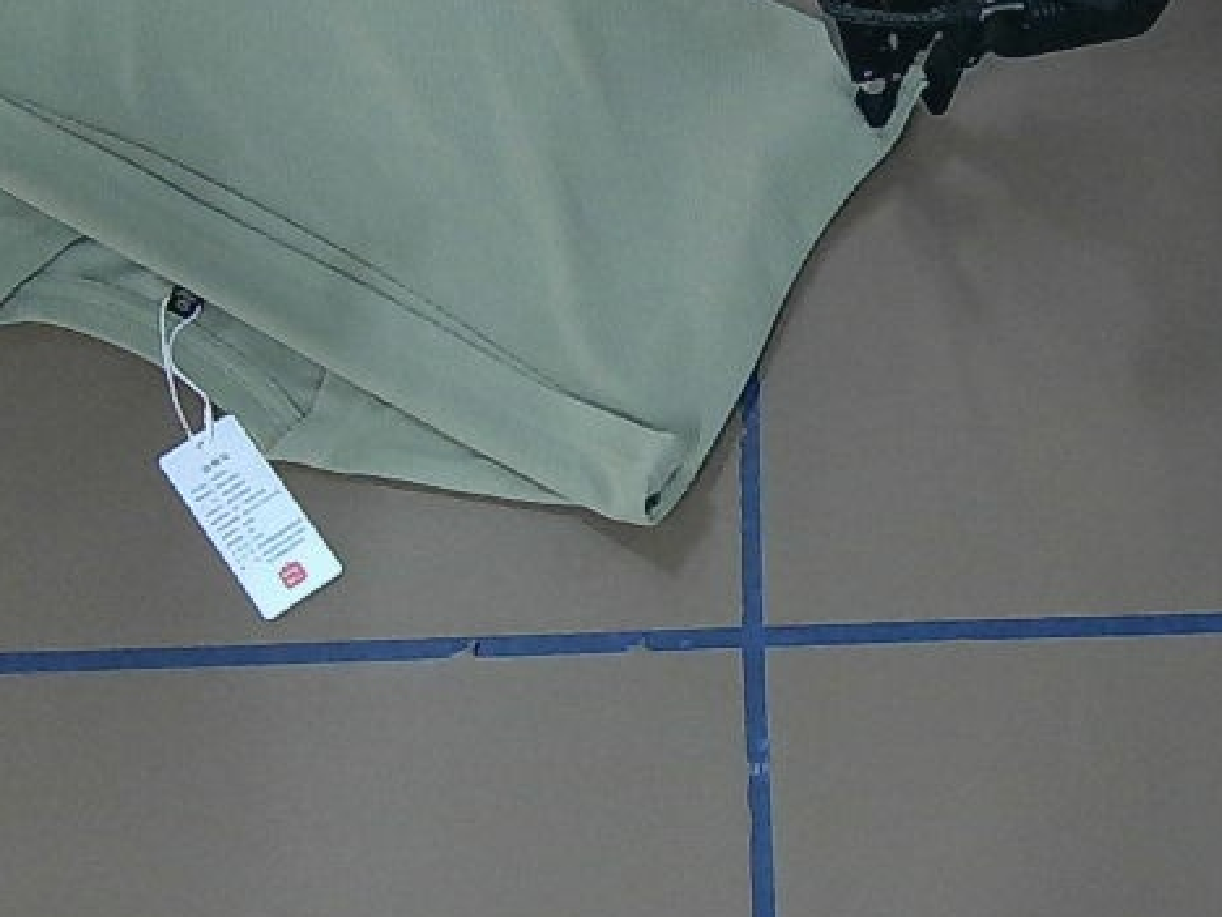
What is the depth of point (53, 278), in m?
0.888
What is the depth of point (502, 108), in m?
0.932
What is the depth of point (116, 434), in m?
0.860
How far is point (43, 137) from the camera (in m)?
0.916
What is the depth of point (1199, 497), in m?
0.875
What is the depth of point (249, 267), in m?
0.883
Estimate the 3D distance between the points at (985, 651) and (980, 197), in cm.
24.5
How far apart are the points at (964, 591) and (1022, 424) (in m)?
0.091
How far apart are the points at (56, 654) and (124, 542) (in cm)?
5.9
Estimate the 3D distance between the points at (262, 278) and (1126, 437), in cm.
43.1
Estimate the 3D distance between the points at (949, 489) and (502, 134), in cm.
29.5
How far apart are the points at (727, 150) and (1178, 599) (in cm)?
31.8
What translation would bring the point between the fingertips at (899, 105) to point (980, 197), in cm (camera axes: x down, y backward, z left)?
4.7, -0.4, -4.2
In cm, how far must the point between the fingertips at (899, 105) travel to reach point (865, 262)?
8.7
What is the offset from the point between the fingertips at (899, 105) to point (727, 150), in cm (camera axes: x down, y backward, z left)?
2.6, 1.9, 8.8
